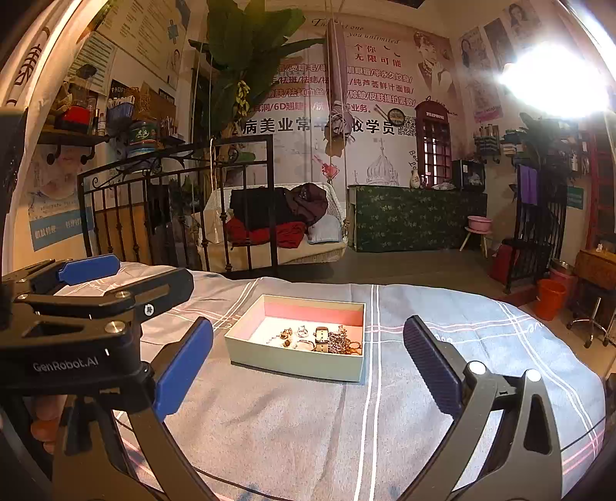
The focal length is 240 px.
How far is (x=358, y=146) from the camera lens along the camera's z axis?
8.883 feet

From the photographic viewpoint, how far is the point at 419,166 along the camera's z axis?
2.76 metres

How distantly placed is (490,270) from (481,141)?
1.79 metres

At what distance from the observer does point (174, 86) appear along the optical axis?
1939 mm

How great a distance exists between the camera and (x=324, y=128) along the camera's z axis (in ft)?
8.61

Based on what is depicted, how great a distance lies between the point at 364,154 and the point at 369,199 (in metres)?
0.69

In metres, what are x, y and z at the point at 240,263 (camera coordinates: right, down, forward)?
(-0.460, 0.098, 1.586)

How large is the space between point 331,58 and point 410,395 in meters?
3.28

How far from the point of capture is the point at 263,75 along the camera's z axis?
1.98 m

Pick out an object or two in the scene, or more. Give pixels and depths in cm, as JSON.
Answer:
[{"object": "watch", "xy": [322, 339], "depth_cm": 35.1}]

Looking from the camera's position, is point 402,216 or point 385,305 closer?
point 385,305

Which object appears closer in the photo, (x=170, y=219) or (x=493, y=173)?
(x=170, y=219)

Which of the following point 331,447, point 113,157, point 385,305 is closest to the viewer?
point 331,447

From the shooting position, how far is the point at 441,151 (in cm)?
268.1

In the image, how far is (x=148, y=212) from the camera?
41.41 inches

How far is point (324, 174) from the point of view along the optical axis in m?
2.76

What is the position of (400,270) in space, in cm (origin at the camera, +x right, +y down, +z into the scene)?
(85.3, 19.8, 206.0)

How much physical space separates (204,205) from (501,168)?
359.7 centimetres
